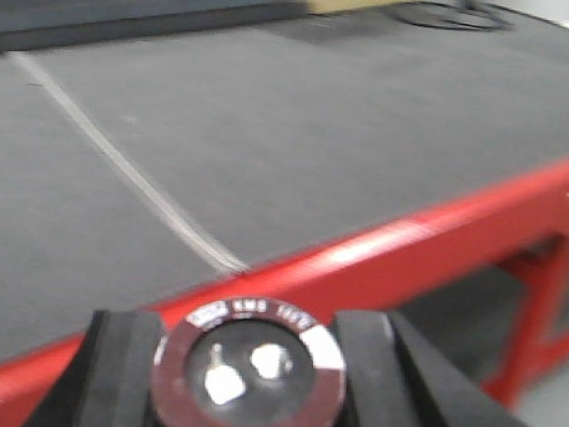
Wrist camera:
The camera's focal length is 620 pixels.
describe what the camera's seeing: A round, dark object with a lettered brownish rim sits between gripper fingers in front of a dark grey table with a red frame.
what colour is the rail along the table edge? The rail is bright red.
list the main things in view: gripper fingers, round object with lettered rim, dark tabletop, red frame, cable
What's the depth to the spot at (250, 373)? 3.7 inches
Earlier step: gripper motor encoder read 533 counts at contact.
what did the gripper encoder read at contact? 533 counts
